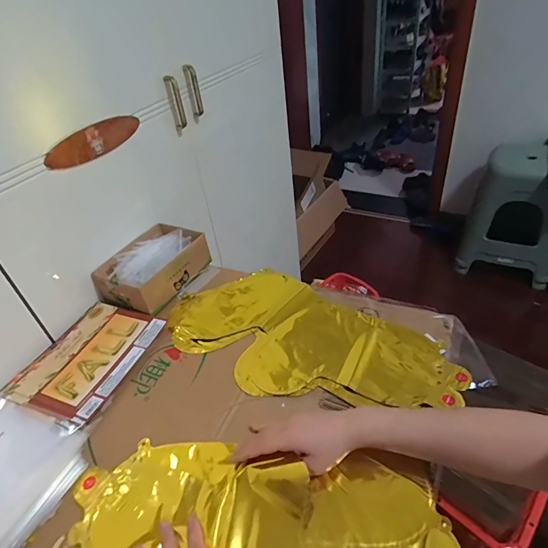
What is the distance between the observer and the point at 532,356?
77.81 inches

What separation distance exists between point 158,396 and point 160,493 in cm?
13.7

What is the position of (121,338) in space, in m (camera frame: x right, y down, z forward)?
(-0.256, 0.108, 0.638)

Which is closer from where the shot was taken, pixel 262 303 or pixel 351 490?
pixel 351 490

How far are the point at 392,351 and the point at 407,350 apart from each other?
24 mm

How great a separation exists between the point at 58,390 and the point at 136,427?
15.0 centimetres

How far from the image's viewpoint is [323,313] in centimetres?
64.1

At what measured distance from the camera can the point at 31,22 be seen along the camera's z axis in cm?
57.6

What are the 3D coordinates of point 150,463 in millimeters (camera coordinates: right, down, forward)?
(-153, 234, 471)

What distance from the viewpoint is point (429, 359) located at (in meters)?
0.561

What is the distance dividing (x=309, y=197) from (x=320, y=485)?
162.3 cm

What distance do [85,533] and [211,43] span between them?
1168 mm

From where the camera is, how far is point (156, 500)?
1.430 ft

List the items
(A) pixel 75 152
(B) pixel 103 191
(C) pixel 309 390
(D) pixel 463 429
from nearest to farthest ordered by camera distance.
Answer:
(D) pixel 463 429 → (C) pixel 309 390 → (A) pixel 75 152 → (B) pixel 103 191

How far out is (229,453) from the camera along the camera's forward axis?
18.56 inches

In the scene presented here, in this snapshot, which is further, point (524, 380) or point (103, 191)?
point (103, 191)

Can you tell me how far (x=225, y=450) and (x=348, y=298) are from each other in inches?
12.47

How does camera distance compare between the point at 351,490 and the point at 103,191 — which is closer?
the point at 351,490

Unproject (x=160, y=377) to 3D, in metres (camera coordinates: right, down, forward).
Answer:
(-0.172, 0.156, 0.576)

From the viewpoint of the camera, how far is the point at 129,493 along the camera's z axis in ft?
1.456

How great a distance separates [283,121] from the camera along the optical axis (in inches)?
48.63

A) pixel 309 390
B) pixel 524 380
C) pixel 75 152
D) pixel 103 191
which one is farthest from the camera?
pixel 103 191

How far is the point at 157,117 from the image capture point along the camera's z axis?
0.834 m
